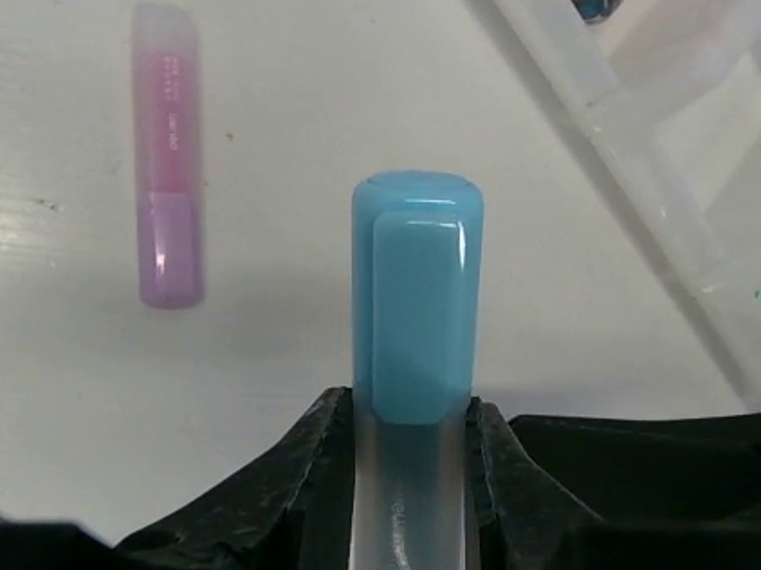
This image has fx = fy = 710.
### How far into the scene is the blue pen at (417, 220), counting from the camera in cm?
12.3 cm

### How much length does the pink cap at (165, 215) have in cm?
4.6 cm

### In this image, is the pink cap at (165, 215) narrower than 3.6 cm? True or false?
true

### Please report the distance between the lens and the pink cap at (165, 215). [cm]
28.6 cm

